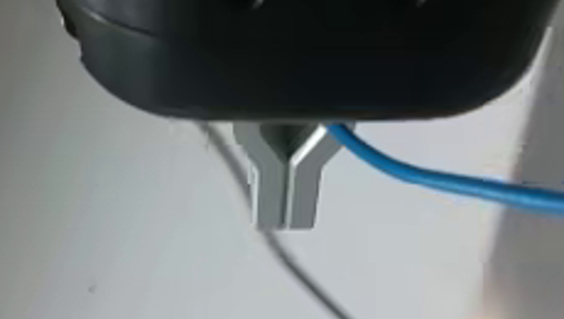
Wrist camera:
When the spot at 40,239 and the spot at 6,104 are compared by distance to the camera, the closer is the spot at 40,239.
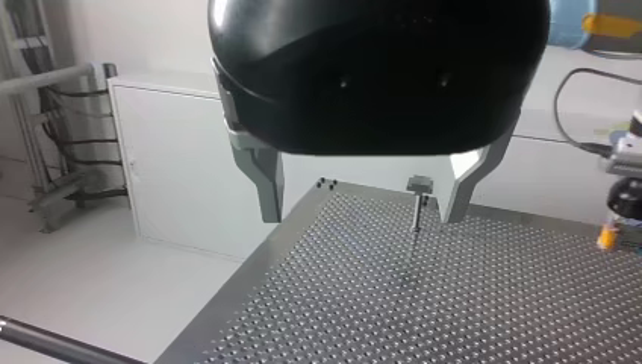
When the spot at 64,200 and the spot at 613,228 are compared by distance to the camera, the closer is the spot at 613,228.
